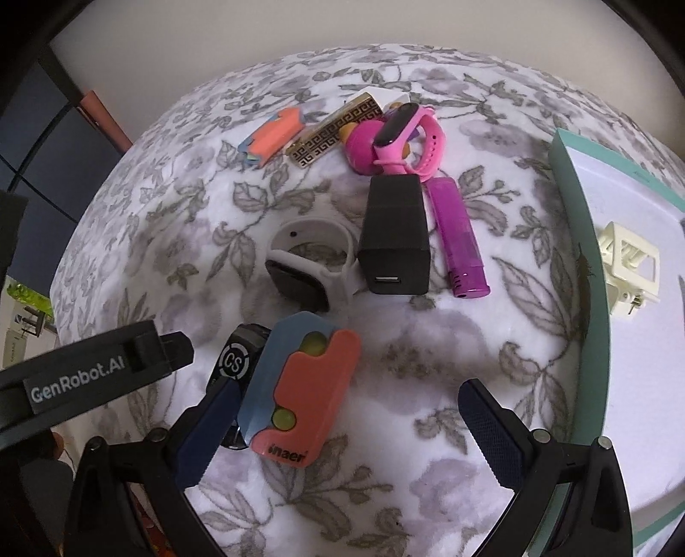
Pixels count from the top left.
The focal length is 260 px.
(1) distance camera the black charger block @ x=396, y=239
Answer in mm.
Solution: About 103 millimetres.
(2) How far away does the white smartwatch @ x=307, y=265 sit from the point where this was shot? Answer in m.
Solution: About 0.119 metres.
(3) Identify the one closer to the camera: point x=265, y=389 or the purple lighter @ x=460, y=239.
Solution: Point x=265, y=389.
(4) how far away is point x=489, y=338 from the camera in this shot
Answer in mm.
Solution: About 119 millimetres.
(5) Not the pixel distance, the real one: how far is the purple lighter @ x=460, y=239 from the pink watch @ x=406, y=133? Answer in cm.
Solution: About 6.9 centimetres.
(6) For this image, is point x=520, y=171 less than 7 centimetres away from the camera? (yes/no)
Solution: No.
